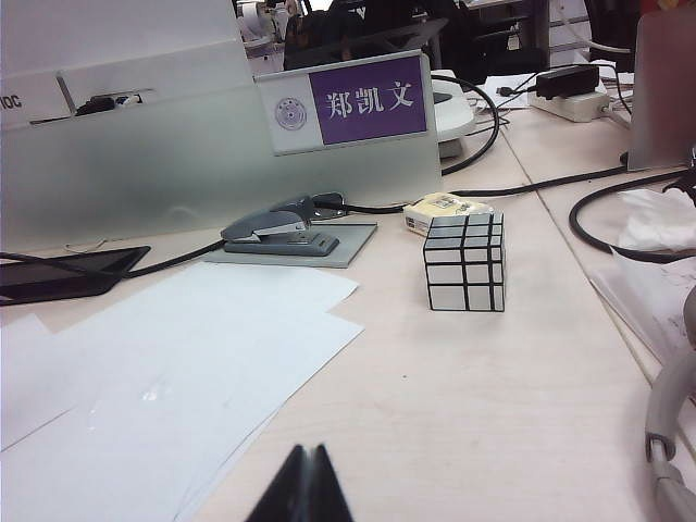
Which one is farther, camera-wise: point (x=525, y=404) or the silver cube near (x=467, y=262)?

the silver cube near (x=467, y=262)

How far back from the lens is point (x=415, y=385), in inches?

12.9 in

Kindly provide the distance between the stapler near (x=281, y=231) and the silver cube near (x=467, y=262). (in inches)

8.9 in

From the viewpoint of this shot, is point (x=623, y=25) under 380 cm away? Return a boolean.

true

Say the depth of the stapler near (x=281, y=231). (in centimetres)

52.2 cm

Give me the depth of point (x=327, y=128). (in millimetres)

563 mm

